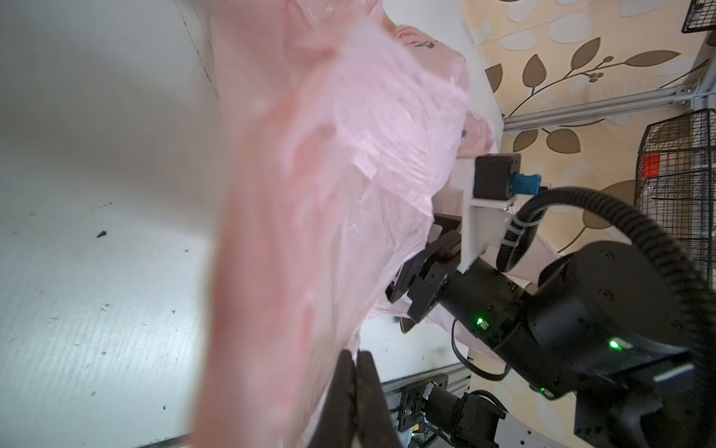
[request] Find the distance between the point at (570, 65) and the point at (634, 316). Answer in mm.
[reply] 750 mm
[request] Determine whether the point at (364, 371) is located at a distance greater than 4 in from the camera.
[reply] no
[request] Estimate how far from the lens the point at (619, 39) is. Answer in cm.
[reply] 53.2 cm
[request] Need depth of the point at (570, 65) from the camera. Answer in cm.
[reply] 61.2 cm
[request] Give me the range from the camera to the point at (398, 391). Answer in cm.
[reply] 43.8 cm
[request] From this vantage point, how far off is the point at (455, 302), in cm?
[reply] 21.2 cm
